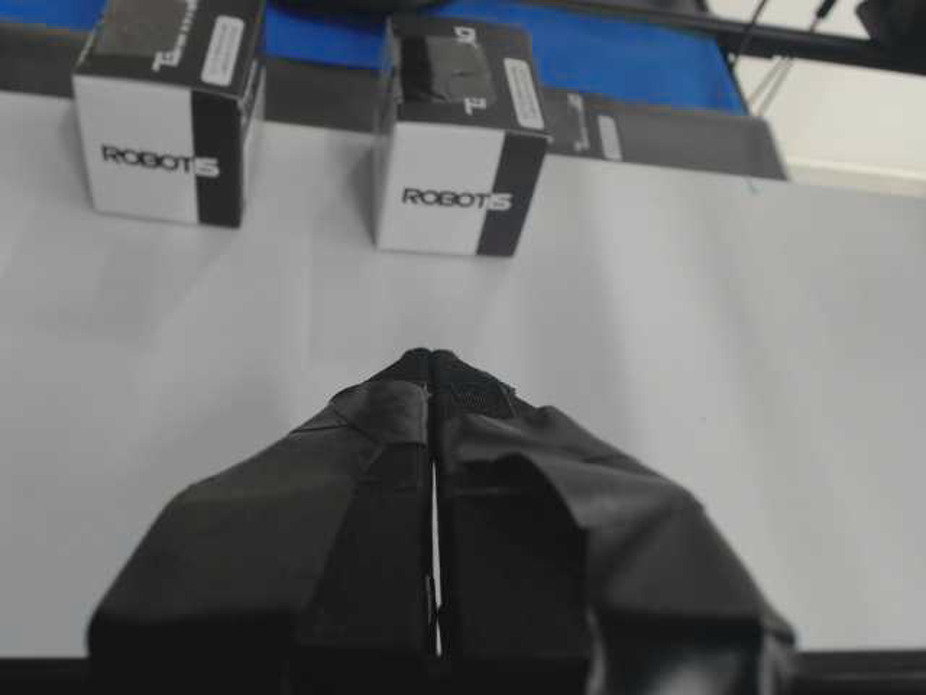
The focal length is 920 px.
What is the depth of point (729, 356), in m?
0.313
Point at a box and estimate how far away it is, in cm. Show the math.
Position in the image: (168, 73)
Edges: (76, 110), (260, 113)
Size in pixels = sqrt((260 - 76)^2 + (113 - 110)^2) = 184 px
Actual size: about 5.8 cm
Distance = focal length * actual size / size in pixels = 920 * 5.8 / 184 = 29.0 cm
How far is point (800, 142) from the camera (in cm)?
173.0
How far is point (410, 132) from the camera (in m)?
0.277
